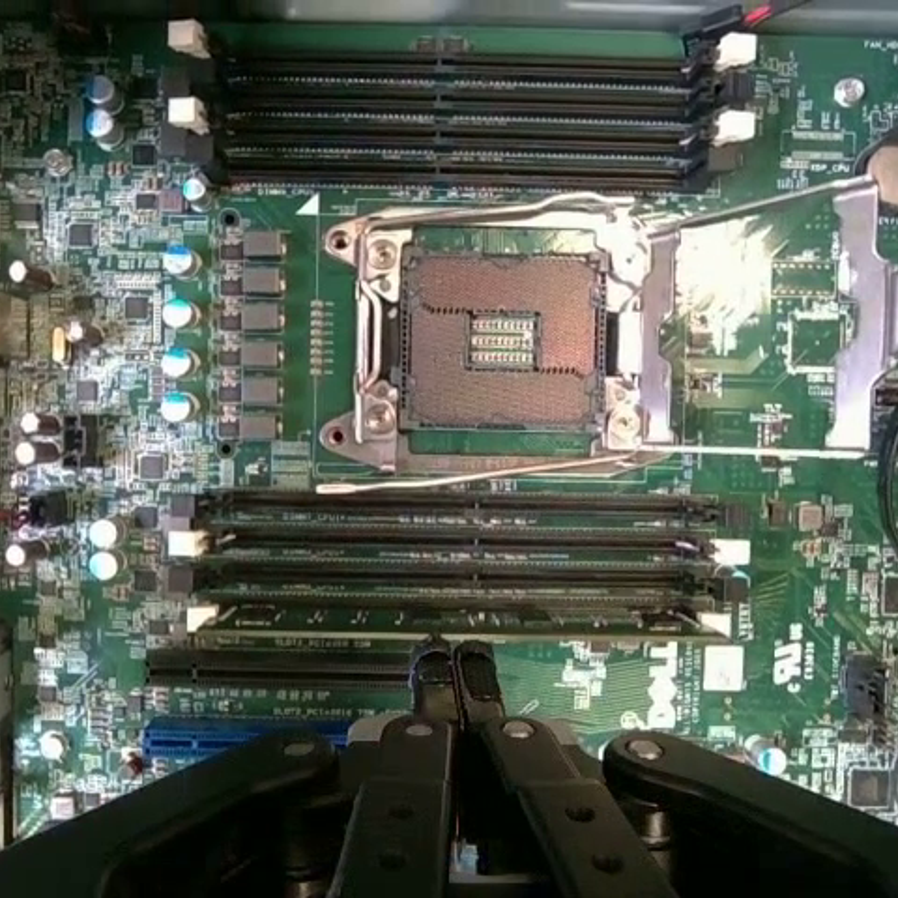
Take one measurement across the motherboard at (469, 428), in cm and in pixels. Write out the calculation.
True size ≈ 22.5 cm
Endpoints: (0, 428), (878, 428)
Size in the image = 878 − 0 = 878 px
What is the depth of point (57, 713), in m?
0.217
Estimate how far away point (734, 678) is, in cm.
21.7
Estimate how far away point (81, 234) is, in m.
0.212
